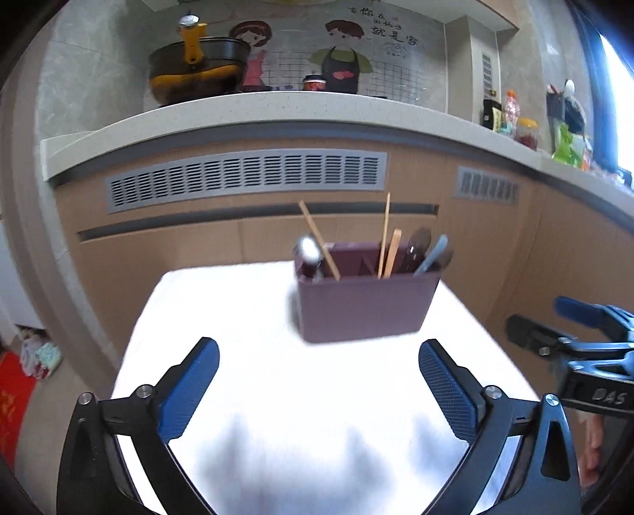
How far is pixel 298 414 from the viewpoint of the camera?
0.733ft

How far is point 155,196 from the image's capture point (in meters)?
0.39

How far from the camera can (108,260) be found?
421 mm

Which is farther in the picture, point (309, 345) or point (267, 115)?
point (267, 115)

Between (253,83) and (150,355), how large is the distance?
0.95 metres

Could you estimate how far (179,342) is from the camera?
0.29 metres

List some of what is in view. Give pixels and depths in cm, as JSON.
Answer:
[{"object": "dark maroon utensil holder", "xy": [363, 307], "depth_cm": 28.4}, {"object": "metal spoon", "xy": [310, 250], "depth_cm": 30.0}, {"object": "white counter", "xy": [277, 109], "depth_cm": 33.7}, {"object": "white-covered table", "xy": [254, 380], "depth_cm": 25.7}]

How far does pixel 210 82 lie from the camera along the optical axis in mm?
436

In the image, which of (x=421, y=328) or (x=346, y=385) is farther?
(x=421, y=328)

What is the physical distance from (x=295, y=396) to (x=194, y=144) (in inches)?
16.95

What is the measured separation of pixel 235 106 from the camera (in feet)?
1.05

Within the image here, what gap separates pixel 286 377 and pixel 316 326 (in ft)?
0.24

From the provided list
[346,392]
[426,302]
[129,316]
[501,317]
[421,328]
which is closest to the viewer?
[346,392]

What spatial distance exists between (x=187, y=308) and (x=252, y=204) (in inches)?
8.79

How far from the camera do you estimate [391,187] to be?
18.33 inches

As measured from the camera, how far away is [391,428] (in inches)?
8.09

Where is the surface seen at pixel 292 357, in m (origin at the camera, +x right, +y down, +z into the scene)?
(-0.032, 0.113, 0.292)

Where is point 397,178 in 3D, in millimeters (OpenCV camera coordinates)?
(164, -183, 458)
